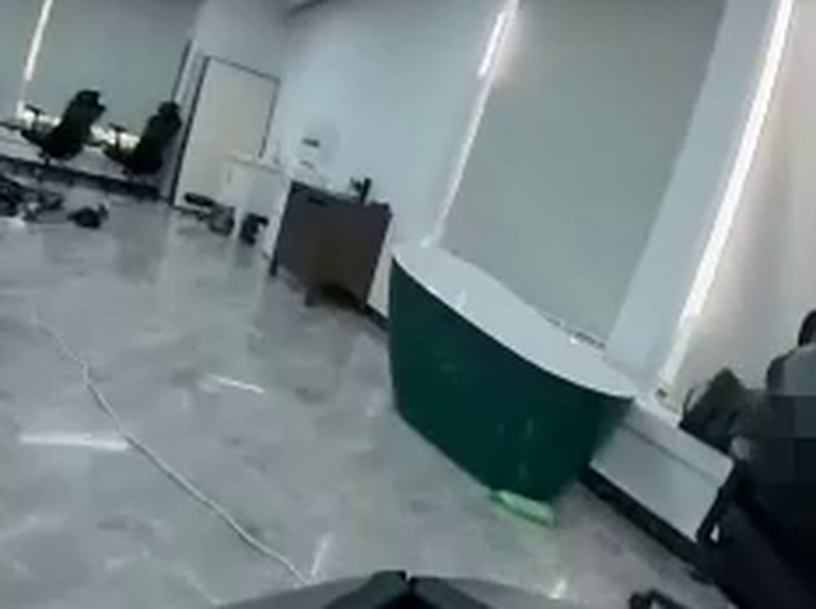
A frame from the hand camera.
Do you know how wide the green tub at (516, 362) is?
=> 1.00 m.
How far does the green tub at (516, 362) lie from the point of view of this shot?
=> 1.74 m.
